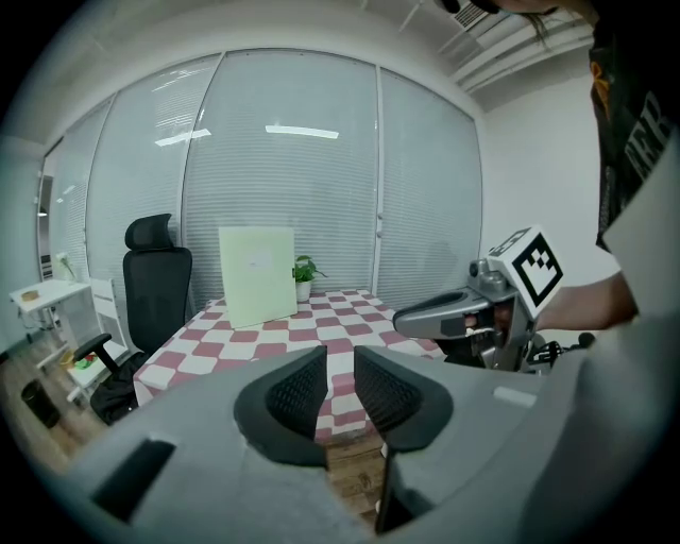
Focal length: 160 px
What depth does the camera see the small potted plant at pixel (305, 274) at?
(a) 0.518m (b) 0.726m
b
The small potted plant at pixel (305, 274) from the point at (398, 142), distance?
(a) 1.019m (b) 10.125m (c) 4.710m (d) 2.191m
a
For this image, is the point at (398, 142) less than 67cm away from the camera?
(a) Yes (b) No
b
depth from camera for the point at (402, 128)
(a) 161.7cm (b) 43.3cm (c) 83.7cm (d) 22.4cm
c
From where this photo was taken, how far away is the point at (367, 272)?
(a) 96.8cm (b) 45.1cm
a
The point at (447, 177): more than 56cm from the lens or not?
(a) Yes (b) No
a
